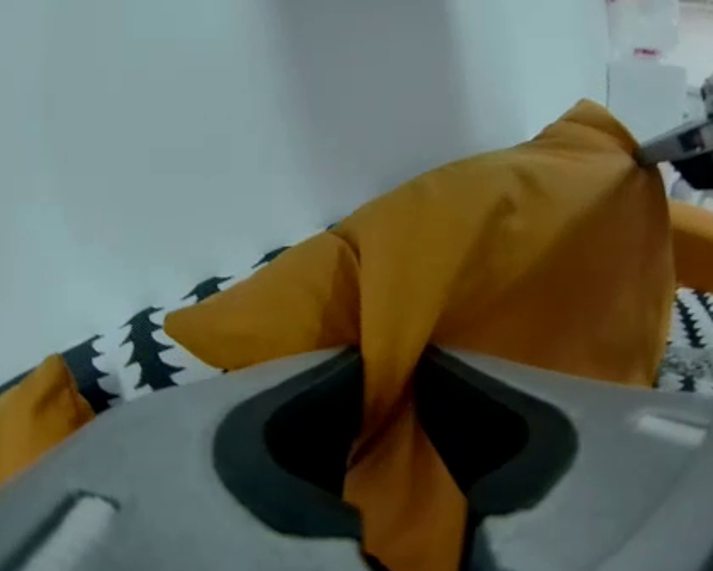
### Please compare the surface at (532, 34) and the plain white wall seen at (190, 51) and say which is nearer to the camera.
A) the plain white wall seen at (190, 51)
B) the surface at (532, 34)
A

### What is the distance between the plain white wall seen at (190, 51) and the surface at (320, 11), measured point to point?
A) 12cm
B) 6cm
A

### How far from the surface at (162, 194) is the surface at (209, 65)?
A) 15cm
B) 8cm
C) 11cm
C

### Please verify whether the lens is less than 40cm from the surface at (209, 106).
A) No
B) Yes
B

### Find the depth of the surface at (162, 194).
A) 17cm
B) 30cm
A

### Estimate depth: the surface at (265, 191).
A) 21cm
B) 14cm
A

### What is the depth value of the surface at (320, 11)?
A) 10cm
B) 30cm
C) 15cm
D) 21cm
C

